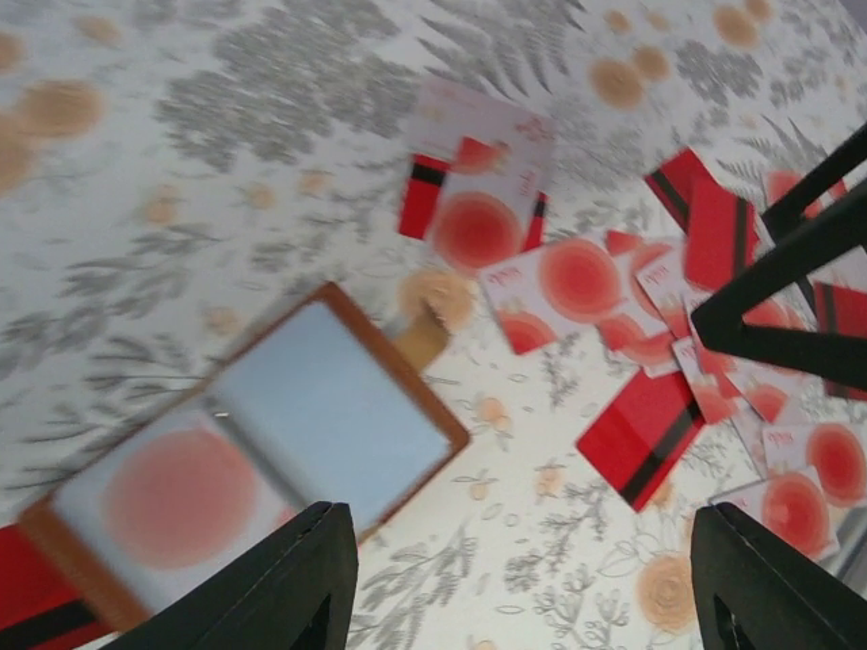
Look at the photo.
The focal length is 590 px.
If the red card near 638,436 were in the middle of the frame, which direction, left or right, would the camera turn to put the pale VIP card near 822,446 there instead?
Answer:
right
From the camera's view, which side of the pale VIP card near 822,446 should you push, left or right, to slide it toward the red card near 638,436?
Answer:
right
